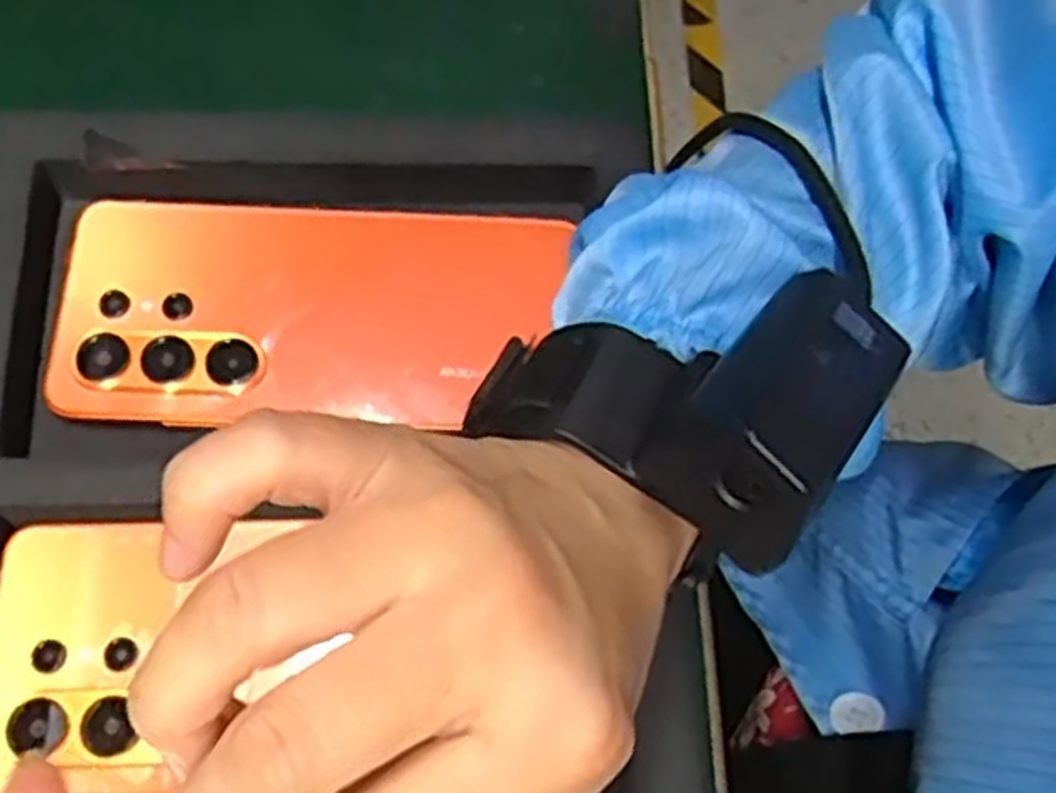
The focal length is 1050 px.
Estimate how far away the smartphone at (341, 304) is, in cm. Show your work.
Edge pixels: (59, 310), (548, 328)
Physical size across the view ≈ 16.0 cm
Size in the image = √((548 − 59)² + (328 − 310)²) = 489 px
Depth = focal length × physical size / size in the image = 1050 × 16.0 / 489 = 34.4 cm
